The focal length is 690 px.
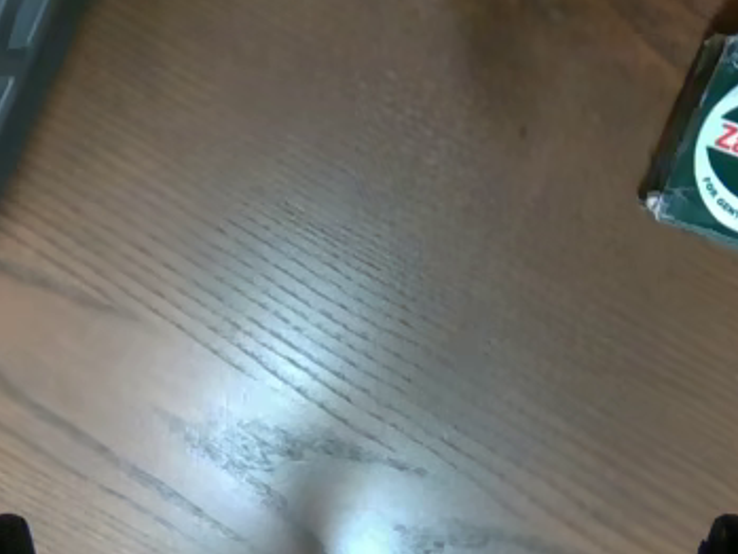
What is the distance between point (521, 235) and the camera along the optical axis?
0.898 feet

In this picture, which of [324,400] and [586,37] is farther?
[324,400]

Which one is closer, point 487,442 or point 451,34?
point 451,34

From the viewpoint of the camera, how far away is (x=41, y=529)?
334mm

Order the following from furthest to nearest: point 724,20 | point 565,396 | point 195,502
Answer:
point 195,502, point 565,396, point 724,20

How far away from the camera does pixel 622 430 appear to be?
0.285m

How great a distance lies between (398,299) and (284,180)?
6.7cm

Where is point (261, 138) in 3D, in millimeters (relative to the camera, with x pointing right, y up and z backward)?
(-43, 55, -279)

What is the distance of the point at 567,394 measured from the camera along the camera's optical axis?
28.5 centimetres

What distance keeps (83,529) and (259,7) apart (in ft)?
0.842

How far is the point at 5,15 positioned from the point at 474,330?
19.9 centimetres

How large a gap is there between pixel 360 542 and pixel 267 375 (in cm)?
9.0

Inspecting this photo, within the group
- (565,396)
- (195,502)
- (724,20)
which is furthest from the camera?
(195,502)

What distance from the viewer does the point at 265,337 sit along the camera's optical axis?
0.973ft

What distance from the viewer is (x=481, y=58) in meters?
0.262

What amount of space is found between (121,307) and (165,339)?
0.079ft

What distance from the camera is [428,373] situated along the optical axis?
0.953ft

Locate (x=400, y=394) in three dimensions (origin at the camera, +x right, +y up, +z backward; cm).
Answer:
(1.4, -5.1, -29.4)

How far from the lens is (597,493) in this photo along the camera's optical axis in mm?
292

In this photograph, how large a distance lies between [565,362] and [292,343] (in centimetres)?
11.5

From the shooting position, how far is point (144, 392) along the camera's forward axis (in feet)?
1.017

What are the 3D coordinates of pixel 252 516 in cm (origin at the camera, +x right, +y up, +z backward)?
(-5.5, -11.3, -31.6)

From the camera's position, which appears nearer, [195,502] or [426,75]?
[426,75]
